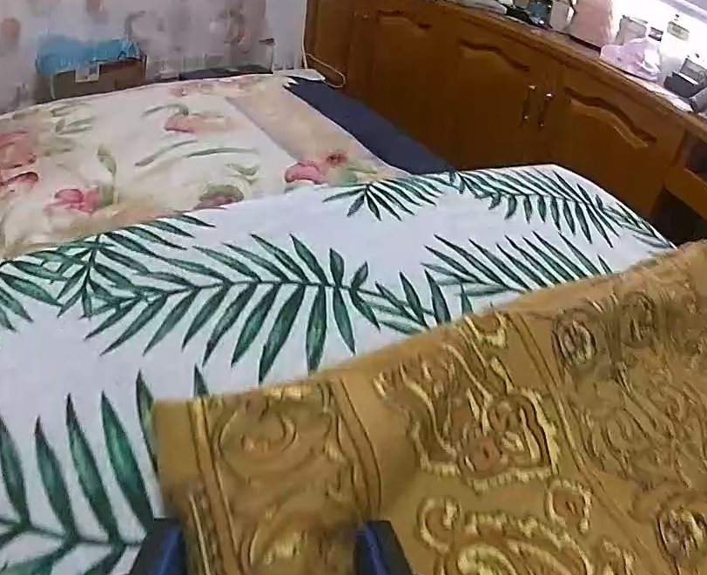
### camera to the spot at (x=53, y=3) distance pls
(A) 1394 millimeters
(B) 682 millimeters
A

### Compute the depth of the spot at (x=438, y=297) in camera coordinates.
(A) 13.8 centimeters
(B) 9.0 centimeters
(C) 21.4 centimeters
C

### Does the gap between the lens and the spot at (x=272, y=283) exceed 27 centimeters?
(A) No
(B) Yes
A

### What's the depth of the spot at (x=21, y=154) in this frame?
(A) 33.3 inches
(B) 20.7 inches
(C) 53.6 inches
A

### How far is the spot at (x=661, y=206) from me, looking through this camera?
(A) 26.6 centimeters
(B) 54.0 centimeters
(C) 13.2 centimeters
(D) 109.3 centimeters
D

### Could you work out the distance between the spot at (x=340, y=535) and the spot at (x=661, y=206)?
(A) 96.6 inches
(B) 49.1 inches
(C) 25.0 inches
B

